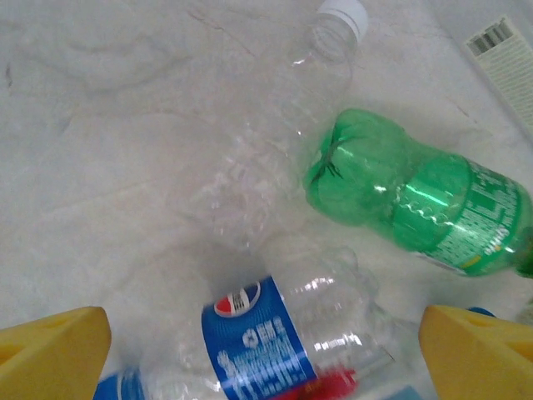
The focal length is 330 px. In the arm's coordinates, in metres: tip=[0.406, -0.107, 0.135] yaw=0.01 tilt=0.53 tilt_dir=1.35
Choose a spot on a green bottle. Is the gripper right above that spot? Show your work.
Green bottle: at (452, 212)
Where the gripper would land: (238, 269)
Offset right in the picture ≈ 0.100 m
Offset up in the picture ≈ 0.034 m
Picture right, in the arm's axes = (cos(yaw), sin(yaw)) = (cos(0.01), sin(0.01)) = (1.000, 0.010)
Picture up, in the arm's axes = (-sin(yaw), cos(yaw)) = (-0.010, 1.000)
Move = offset right * picture right + offset up * picture up = 0.100 * (1.000, 0.010) + 0.034 * (-0.010, 1.000) = (0.100, 0.035) m
Target = tip + move = (0.406, -0.107) + (0.100, 0.035) = (0.506, -0.072) m
Length of the move = sqrt(0.100^2 + 0.035^2) = 0.106 m
Lined up (within 0.02 m)? 0.106 >= 0.02, so no
